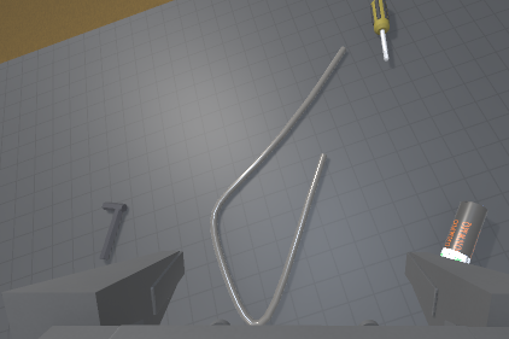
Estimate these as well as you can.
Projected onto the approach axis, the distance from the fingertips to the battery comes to 10.6 centimeters.
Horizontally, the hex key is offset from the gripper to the left.
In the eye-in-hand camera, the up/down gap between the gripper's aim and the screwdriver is 15.5 centimeters up.
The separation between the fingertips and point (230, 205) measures 18.2 centimeters.
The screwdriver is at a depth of 31.9 centimeters.
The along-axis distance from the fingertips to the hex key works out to 16.5 centimeters.
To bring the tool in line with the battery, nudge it right.
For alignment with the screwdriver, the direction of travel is right.
